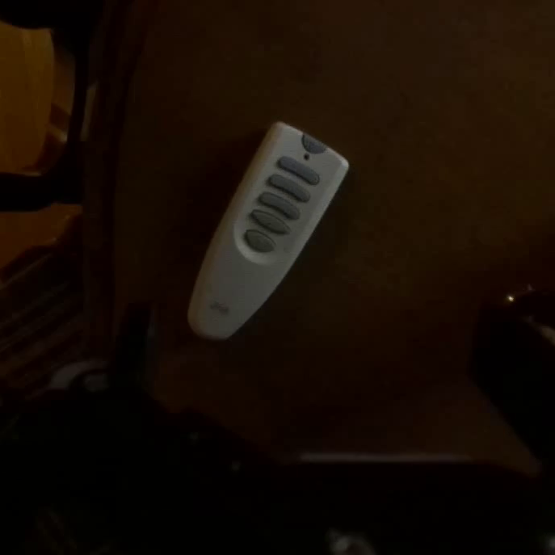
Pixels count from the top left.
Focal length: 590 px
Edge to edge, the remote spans 2 inches.
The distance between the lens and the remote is 13 inches.
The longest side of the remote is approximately 5 inches.
